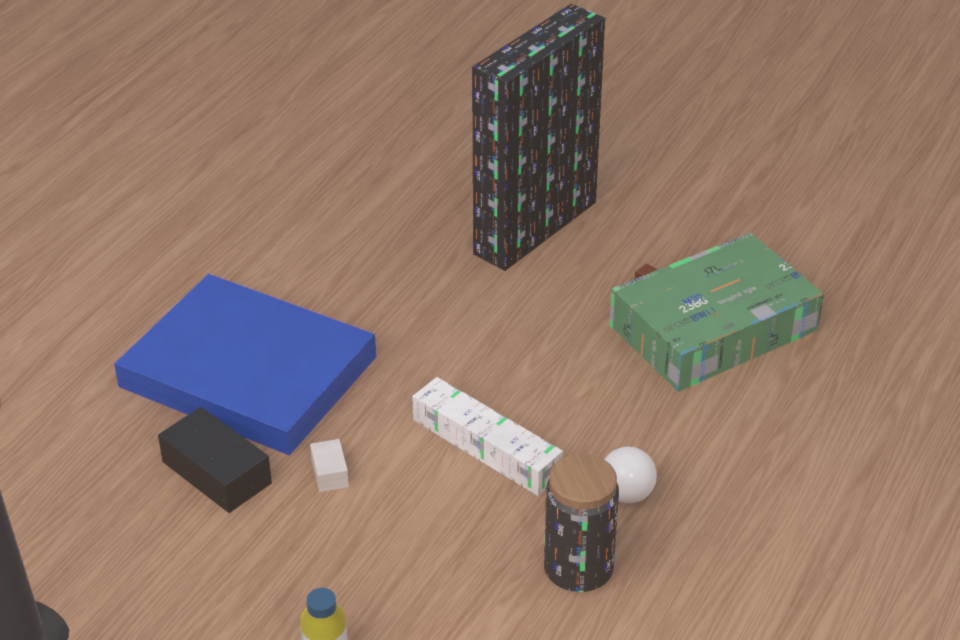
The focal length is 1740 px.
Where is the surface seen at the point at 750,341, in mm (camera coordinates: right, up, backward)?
(337, -27, -2161)

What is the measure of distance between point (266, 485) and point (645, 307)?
52.2cm

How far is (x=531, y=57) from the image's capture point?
2.168 meters

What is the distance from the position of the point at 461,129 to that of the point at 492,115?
15.88 inches

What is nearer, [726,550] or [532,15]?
[726,550]

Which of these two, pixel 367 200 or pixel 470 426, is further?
pixel 367 200

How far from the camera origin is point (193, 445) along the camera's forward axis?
6.581 ft

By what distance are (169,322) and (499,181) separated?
0.456 m

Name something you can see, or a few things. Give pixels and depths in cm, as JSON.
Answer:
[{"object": "block", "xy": [329, 465], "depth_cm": 200.9}]

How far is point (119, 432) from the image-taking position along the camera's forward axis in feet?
6.857

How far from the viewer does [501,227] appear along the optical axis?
2.278 m

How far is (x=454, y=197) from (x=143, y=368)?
55.1cm

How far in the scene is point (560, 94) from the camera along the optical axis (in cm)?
223.7

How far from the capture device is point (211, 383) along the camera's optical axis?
2.096 meters

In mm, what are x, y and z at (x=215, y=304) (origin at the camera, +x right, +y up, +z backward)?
(-337, 20, -2208)

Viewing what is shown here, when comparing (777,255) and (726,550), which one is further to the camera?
(777,255)

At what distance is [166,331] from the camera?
2.169 metres

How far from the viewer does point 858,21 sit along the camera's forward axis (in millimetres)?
2806
